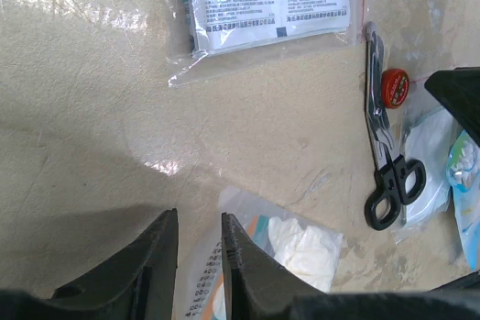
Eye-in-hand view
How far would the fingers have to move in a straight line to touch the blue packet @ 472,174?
About 269 mm.
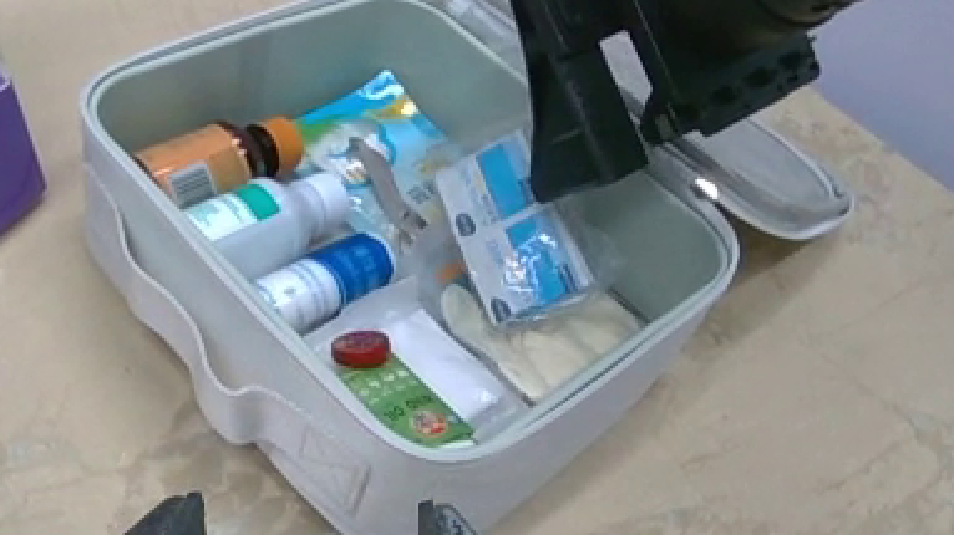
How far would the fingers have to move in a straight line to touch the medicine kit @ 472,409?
About 285 mm.
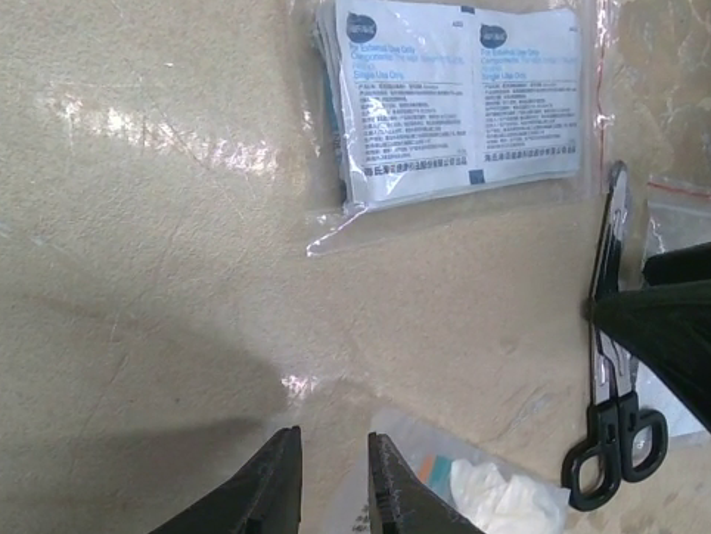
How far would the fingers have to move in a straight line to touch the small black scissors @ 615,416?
About 153 mm.
